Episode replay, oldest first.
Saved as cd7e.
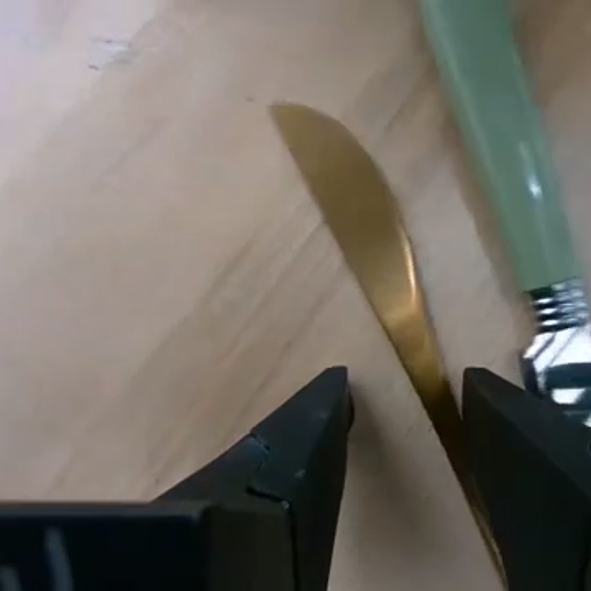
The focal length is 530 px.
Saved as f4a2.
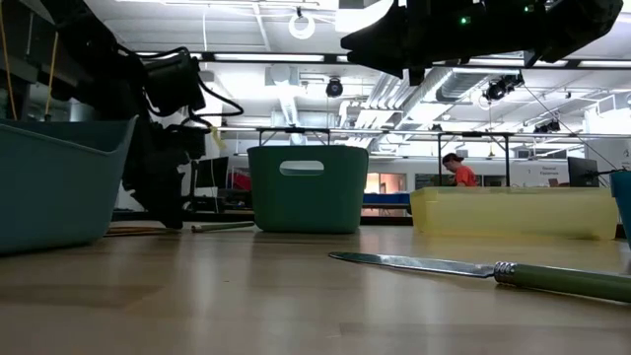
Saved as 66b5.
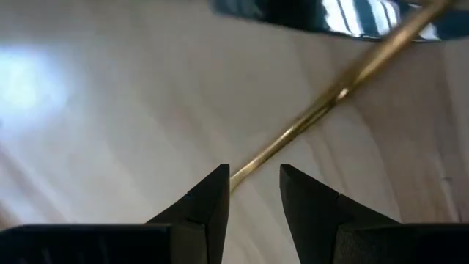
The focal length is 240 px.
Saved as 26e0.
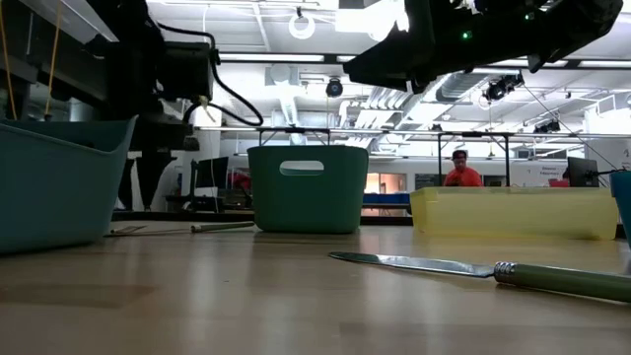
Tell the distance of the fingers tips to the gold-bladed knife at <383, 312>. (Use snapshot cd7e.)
About 0.8 inches.
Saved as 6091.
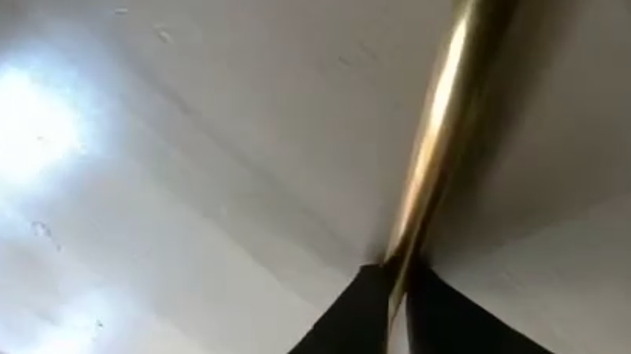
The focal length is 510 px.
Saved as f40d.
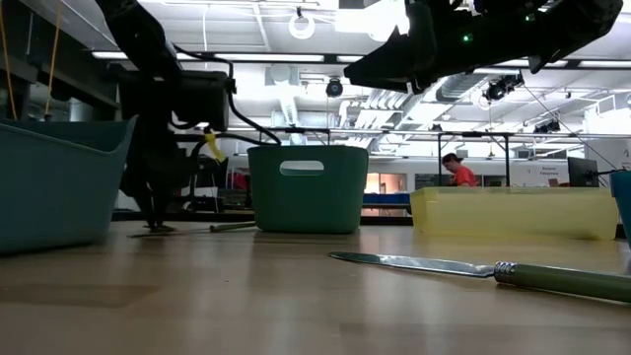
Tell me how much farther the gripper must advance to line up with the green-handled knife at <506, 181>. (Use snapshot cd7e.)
About 0.3 inches.
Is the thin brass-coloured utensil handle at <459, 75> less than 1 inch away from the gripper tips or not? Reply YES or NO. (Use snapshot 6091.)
NO.
